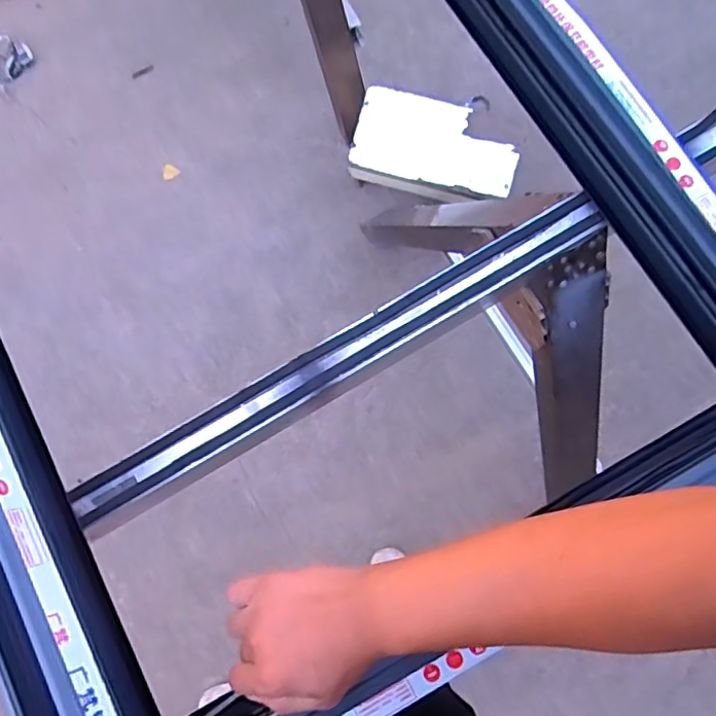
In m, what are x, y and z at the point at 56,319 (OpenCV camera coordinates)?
(-0.783, -0.100, 1.516)

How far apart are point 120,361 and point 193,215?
0.421 meters

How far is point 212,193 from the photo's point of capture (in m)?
1.534

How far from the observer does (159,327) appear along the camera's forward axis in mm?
1470

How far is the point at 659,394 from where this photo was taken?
1.326m

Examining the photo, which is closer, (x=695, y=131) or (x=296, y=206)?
(x=695, y=131)

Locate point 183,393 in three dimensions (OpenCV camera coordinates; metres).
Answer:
(-0.424, 0.086, 1.419)

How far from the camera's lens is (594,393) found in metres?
0.871

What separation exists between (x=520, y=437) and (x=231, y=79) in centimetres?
126.7

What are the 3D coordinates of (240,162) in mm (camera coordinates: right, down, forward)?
(-316, -526, 1567)

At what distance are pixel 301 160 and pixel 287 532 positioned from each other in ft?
3.138

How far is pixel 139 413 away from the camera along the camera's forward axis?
4.649ft

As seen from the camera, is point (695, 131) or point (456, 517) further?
point (456, 517)

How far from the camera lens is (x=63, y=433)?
1427 mm

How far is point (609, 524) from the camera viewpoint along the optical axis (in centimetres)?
34.1

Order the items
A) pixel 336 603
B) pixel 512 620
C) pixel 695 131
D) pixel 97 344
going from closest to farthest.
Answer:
pixel 512 620, pixel 336 603, pixel 695 131, pixel 97 344

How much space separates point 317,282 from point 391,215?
249 millimetres

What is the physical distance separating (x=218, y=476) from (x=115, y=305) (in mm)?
529

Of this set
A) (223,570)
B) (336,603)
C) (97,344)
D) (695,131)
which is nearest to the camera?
(336,603)

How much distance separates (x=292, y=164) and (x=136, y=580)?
1.104 metres

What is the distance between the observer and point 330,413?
54.54 inches

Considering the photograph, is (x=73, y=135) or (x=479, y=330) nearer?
(x=479, y=330)

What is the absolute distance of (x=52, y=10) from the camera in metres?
1.803
